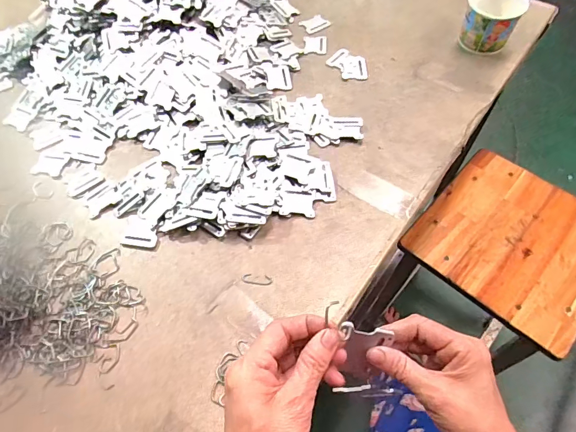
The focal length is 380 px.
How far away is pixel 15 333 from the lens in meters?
0.445

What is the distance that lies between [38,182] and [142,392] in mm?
361

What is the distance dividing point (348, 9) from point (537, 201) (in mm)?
523

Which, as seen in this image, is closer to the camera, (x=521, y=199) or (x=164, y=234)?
(x=164, y=234)

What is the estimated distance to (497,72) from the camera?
0.642 m

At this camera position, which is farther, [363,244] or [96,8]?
[96,8]

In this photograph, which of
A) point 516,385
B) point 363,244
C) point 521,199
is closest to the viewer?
point 363,244

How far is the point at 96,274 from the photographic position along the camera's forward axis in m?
0.488

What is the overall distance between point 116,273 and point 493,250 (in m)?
0.596

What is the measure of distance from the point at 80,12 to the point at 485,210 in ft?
2.685

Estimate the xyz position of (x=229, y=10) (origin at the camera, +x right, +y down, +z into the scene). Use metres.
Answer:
(-0.106, -0.374, 0.684)

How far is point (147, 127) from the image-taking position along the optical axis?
0.607m

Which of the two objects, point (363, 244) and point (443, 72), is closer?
point (363, 244)

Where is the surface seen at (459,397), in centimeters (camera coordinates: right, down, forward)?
(11.7, 12.4, 25.8)

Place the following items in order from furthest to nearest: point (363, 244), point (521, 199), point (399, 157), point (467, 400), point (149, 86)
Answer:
1. point (521, 199)
2. point (149, 86)
3. point (399, 157)
4. point (363, 244)
5. point (467, 400)

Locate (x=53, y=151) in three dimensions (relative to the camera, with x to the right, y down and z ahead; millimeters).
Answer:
(-371, -101, 595)

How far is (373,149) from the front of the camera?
570 millimetres

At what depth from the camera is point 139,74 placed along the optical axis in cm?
62.9

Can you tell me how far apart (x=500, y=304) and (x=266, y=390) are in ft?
1.668

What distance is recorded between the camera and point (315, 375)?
24.5 centimetres

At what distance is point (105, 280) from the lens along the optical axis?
19.05 inches

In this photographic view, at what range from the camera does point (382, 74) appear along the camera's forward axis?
2.165 feet

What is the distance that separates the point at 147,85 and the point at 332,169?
0.339 metres
